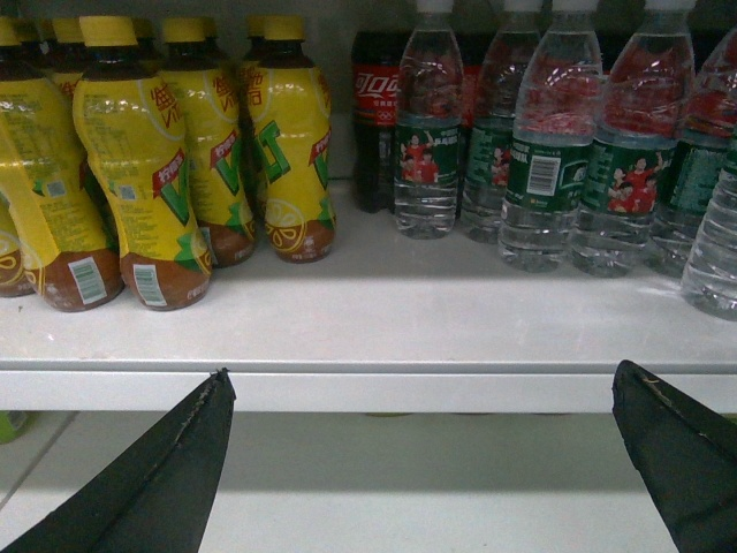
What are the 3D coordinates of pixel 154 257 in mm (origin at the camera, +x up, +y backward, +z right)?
(22, -338, -163)

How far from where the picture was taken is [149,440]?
7.7 cm

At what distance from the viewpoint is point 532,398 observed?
1.044 ft

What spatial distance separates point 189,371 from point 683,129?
414 mm

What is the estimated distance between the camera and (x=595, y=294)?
0.389 m

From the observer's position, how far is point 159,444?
0.075 metres

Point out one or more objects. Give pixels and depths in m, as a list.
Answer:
- cola bottle (375,127): 0.481 m

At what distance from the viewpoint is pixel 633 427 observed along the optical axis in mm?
94

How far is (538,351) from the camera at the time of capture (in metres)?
0.326

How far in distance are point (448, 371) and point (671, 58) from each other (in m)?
0.276

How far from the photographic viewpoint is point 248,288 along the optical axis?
15.68 inches

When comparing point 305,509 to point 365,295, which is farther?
point 305,509

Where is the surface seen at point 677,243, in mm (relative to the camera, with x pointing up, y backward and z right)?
(38, -397, 259)

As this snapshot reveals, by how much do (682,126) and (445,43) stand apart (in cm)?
20.3

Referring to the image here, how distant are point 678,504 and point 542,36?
365 millimetres

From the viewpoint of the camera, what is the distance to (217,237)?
0.407 metres

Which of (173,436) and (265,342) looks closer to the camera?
(173,436)

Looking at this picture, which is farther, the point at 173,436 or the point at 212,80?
the point at 212,80
